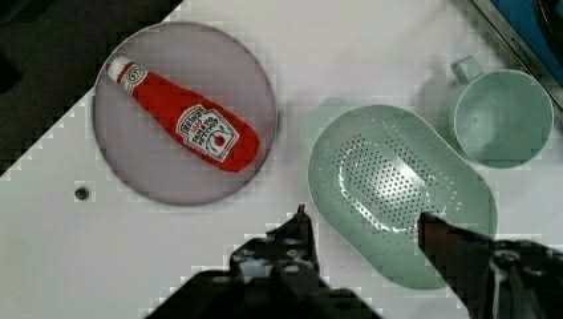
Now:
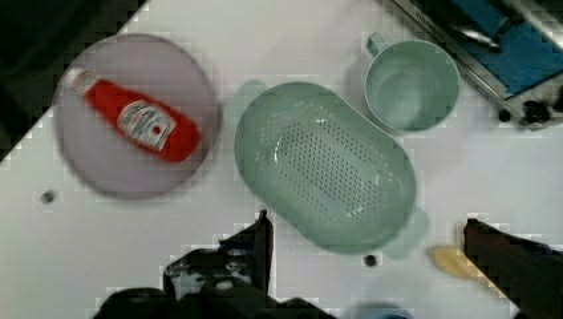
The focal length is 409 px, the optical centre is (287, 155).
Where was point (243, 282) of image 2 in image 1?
on the gripper
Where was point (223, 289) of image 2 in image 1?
on the gripper
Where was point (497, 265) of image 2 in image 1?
on the gripper
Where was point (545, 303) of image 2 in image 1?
on the gripper
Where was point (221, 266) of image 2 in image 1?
on the gripper
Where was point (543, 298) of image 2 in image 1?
on the gripper
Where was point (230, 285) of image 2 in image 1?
on the gripper
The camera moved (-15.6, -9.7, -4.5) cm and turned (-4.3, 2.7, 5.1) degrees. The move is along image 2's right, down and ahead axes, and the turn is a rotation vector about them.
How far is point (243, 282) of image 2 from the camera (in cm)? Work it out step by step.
In image 1: it moves with the camera, so can't triangulate
Estimated depth ≈ 10.4 cm
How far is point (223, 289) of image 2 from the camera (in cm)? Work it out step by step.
In image 1: it moves with the camera, so can't triangulate
Estimated depth ≈ 9.9 cm
